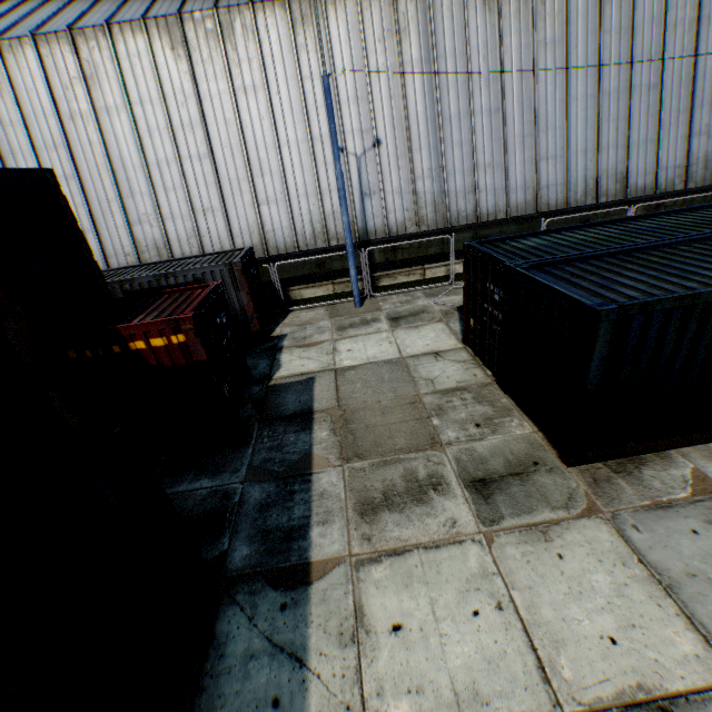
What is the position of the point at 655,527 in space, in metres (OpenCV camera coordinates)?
(4.38, 2.51, 5.20)

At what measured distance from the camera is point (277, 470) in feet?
23.9

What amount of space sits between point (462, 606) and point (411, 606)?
26.1 inches

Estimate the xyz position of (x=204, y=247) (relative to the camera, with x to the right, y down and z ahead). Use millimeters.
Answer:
(-7032, -5023, 16484)

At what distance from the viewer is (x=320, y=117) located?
1545cm

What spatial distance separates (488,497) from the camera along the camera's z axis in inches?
237

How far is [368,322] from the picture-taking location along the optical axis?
1336cm

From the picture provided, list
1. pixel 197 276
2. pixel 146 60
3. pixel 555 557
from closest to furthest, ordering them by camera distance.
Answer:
pixel 555 557, pixel 197 276, pixel 146 60

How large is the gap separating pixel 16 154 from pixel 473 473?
21526 mm

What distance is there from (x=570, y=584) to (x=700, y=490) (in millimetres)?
2908

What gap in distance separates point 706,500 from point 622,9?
20380 mm

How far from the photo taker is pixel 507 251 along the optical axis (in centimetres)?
859

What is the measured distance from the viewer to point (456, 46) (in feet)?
49.5

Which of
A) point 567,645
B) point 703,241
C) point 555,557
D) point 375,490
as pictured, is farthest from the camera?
point 703,241

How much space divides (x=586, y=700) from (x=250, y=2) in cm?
2176

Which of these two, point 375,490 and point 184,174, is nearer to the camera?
point 375,490

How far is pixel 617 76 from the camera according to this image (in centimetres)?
1575

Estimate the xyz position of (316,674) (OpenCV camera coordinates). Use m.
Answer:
(-0.47, 3.79, 4.23)

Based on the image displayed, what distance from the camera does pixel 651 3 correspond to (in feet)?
49.7

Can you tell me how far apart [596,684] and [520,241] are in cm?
858

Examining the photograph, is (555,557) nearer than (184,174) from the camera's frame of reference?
Yes

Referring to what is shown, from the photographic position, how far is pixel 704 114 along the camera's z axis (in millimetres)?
16359

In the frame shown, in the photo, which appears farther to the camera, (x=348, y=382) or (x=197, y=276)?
(x=197, y=276)
